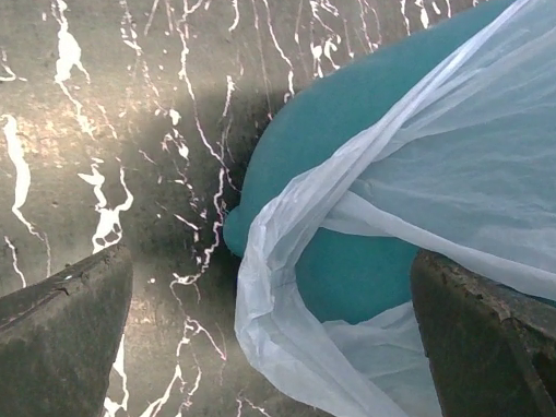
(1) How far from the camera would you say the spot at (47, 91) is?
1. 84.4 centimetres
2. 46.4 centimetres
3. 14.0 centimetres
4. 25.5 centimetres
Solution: 4. 25.5 centimetres
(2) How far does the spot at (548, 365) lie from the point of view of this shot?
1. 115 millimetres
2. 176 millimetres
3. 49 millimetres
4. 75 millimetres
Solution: 4. 75 millimetres
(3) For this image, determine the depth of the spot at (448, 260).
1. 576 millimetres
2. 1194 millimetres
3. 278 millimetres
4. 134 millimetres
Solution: 4. 134 millimetres
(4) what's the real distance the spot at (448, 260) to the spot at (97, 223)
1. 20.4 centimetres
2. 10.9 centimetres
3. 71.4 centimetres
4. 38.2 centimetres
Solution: 1. 20.4 centimetres
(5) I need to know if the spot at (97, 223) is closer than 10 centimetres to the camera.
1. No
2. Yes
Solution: 1. No
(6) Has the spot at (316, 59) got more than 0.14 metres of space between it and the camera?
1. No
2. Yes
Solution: 2. Yes
